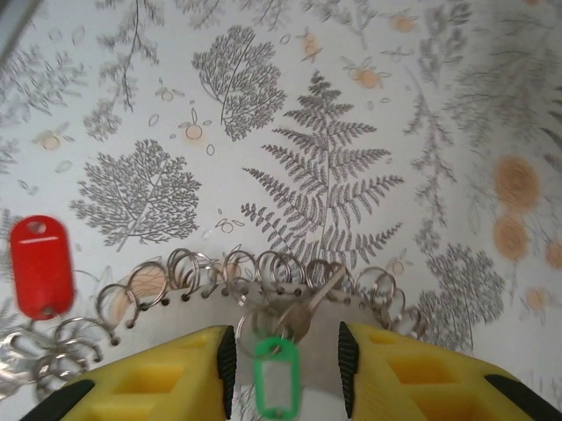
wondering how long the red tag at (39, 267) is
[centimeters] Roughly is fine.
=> I make the red tag at (39, 267) about 5 cm.
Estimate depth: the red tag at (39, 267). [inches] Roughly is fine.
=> It's 6 in away.
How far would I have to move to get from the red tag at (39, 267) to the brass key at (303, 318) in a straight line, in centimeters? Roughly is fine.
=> Approximately 13 cm.
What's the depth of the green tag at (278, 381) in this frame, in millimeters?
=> The green tag at (278, 381) sits about 174 mm away.
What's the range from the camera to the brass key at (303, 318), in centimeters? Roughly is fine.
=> Looks like 18 cm.
